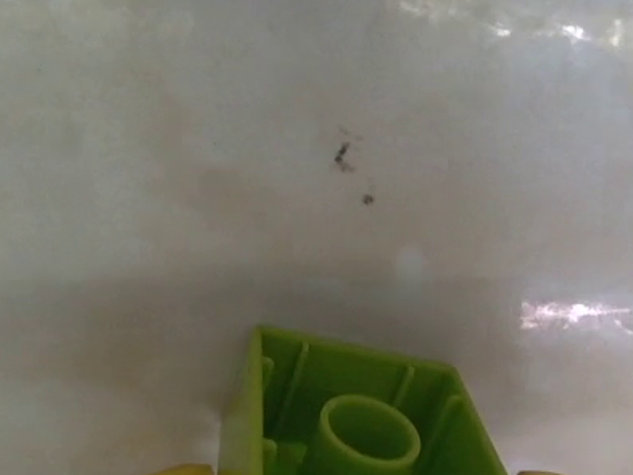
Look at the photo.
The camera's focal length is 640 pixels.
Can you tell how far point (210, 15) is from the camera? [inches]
2.9 inches
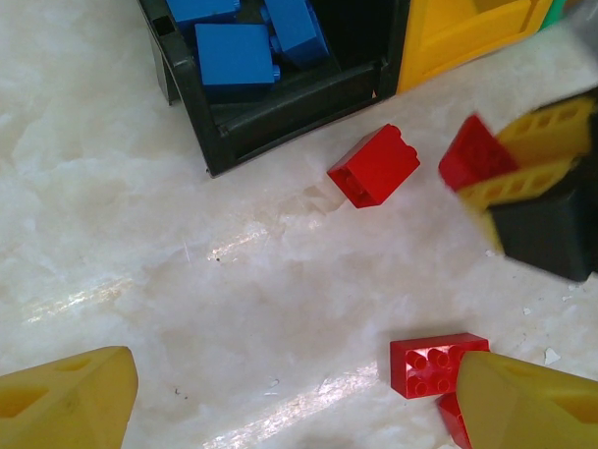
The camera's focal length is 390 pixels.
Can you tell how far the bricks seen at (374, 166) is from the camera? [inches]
8.9 inches
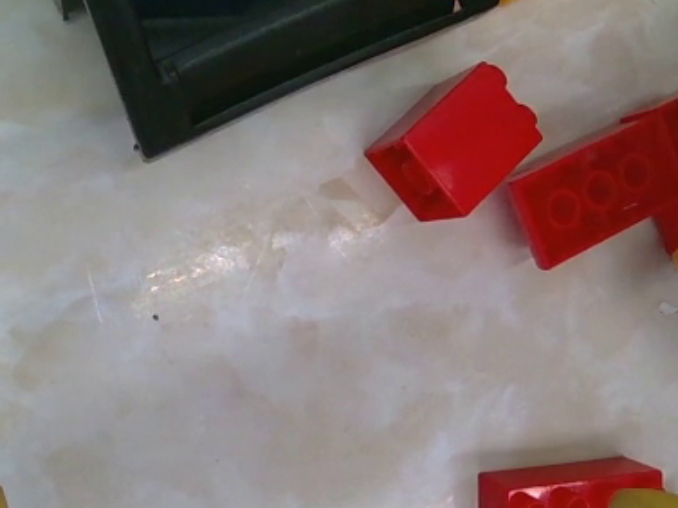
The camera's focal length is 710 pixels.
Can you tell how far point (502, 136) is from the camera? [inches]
8.8 inches
